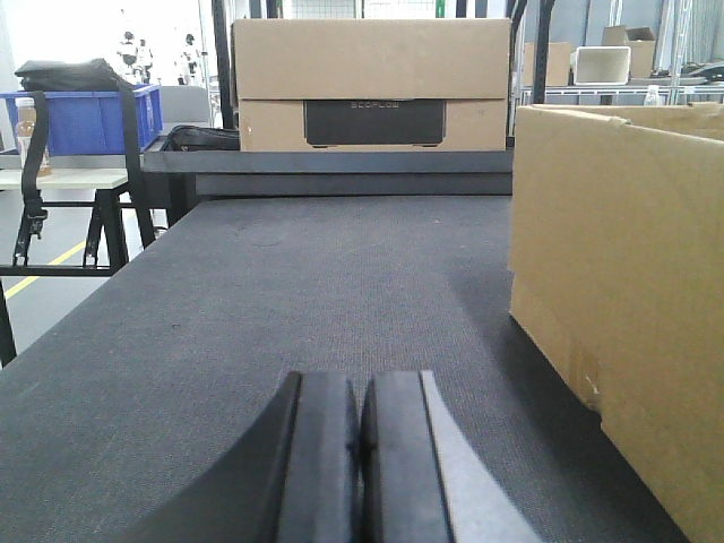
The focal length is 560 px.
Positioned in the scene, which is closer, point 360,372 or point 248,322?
point 360,372

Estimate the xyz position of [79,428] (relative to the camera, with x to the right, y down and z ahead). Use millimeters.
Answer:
(-180, 120, 377)

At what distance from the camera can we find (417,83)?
926 millimetres

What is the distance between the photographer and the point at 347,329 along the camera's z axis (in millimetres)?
504

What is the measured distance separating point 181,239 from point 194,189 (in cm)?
26.6

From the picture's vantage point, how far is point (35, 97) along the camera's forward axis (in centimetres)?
126.2

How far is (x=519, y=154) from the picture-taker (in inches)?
18.16

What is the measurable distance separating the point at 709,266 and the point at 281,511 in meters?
0.241

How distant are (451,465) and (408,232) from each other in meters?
0.709

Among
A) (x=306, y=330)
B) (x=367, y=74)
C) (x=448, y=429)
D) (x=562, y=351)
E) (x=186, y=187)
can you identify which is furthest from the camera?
(x=186, y=187)

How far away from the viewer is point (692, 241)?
0.252 metres

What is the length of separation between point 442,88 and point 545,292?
1.903 ft

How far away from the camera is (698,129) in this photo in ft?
1.599

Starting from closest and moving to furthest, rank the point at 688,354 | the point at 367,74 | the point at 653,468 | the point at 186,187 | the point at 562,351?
the point at 688,354
the point at 653,468
the point at 562,351
the point at 367,74
the point at 186,187

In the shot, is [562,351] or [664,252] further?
[562,351]

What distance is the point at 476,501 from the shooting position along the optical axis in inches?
2.72

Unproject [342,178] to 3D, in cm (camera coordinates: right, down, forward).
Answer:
(-1.1, -12.0, 95.5)

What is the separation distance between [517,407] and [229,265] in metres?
0.400

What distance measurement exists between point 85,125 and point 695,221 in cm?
135.0

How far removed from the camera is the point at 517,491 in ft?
1.029

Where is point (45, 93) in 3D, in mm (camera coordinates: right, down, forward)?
(-694, -356, 1288)

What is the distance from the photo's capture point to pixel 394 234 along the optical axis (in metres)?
0.776

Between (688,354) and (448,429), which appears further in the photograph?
(688,354)
